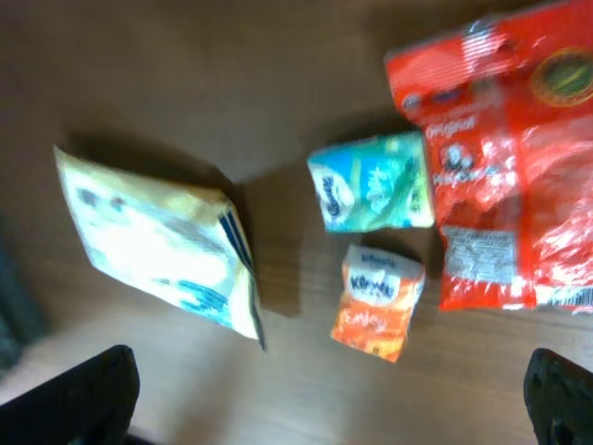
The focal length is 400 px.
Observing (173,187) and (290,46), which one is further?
(173,187)

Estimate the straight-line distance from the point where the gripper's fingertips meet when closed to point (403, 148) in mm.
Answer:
154

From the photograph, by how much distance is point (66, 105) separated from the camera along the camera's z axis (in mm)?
388

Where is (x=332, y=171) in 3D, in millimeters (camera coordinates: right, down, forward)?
(23, -31, 245)

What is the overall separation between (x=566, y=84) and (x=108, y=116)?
0.349m

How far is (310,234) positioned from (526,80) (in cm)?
17.8

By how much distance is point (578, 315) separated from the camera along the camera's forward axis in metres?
0.229

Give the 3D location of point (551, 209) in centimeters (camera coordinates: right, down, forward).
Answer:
(12.5, -0.6, 18.6)

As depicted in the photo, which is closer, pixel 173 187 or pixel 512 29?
pixel 512 29

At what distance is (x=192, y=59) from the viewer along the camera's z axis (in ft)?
0.978

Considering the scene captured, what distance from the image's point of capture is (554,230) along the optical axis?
187 mm

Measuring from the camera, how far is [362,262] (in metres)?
0.262

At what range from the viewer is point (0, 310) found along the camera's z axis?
55.9 cm

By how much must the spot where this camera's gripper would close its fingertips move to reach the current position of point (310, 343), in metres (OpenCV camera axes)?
(0.005, 0.071, 0.258)

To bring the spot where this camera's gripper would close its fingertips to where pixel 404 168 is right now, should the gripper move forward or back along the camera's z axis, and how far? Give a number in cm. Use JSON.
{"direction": "forward", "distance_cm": 12.7}

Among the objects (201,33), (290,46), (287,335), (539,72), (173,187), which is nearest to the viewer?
(539,72)

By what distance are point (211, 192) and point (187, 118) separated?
0.061m

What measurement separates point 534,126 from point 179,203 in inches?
9.70

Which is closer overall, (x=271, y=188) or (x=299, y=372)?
(x=271, y=188)

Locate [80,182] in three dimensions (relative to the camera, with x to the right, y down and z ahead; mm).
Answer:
(-187, -35, 365)

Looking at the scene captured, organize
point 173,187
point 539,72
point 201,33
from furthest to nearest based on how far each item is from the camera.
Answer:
point 173,187, point 201,33, point 539,72

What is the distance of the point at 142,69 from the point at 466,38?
0.248 meters

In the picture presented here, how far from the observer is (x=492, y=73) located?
7.20 inches

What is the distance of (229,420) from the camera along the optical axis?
18.46 inches

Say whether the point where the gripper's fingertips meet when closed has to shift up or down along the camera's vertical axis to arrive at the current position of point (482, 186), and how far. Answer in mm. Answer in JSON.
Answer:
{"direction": "up", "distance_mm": 53}

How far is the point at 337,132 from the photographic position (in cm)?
26.3

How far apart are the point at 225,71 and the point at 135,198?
12.9cm
